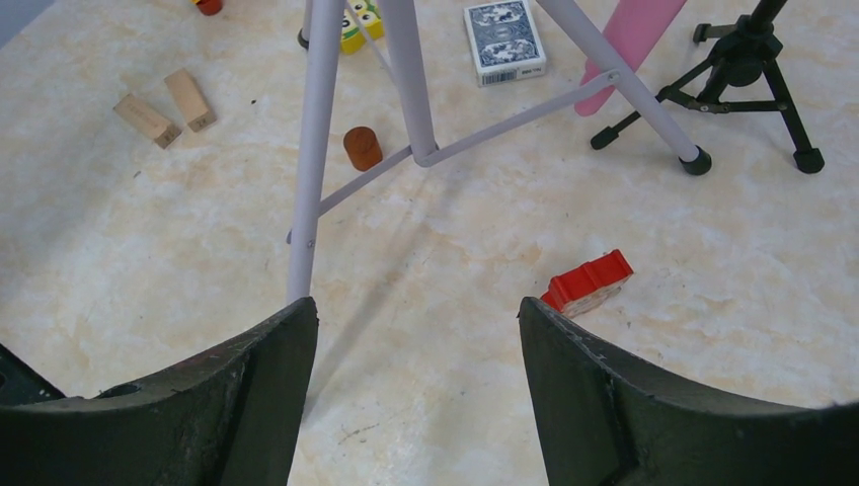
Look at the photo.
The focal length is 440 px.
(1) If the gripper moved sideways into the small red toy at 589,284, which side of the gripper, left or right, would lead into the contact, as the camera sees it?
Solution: right
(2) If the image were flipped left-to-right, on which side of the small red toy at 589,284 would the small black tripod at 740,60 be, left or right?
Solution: left
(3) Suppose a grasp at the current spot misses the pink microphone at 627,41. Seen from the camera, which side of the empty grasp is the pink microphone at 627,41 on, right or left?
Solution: right
